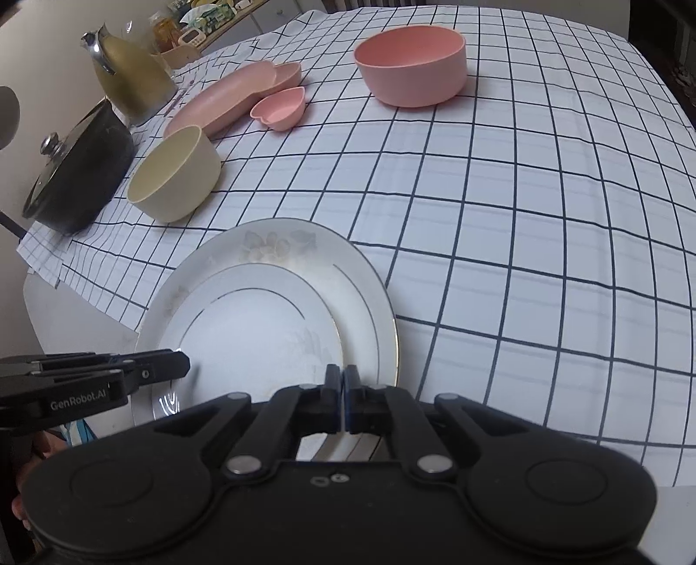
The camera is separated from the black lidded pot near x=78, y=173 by 36.7 cm.
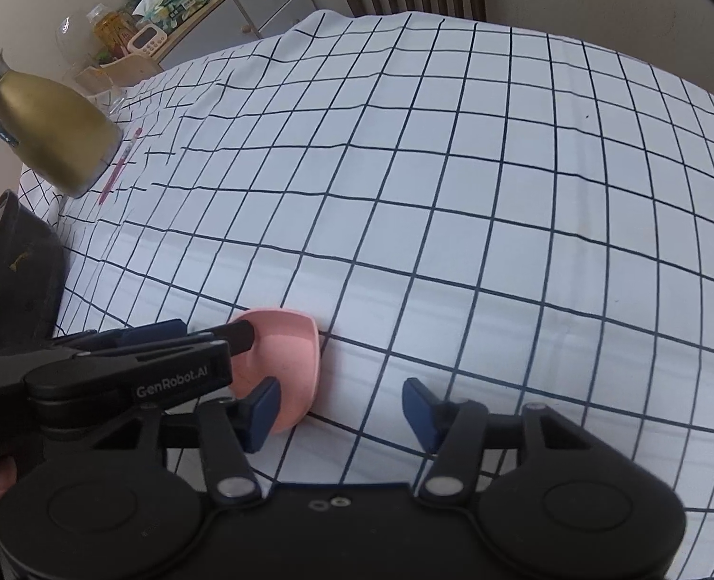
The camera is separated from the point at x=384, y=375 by 19.1 cm.
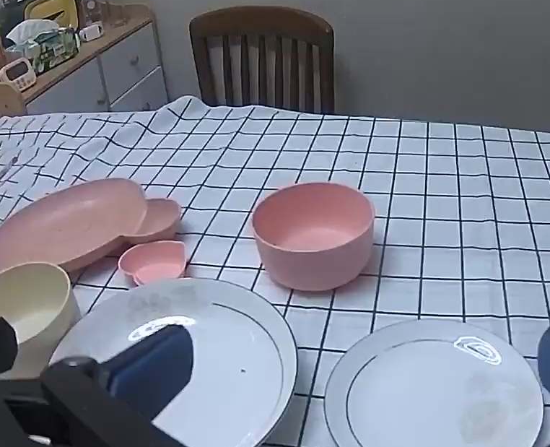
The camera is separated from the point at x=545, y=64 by 124.3 cm.
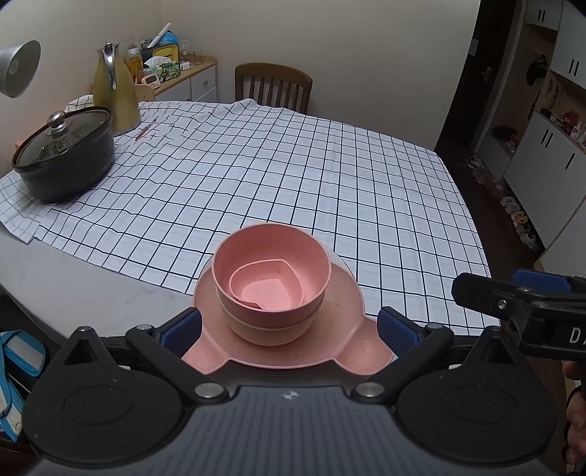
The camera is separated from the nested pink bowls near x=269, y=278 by 29.6 cm.
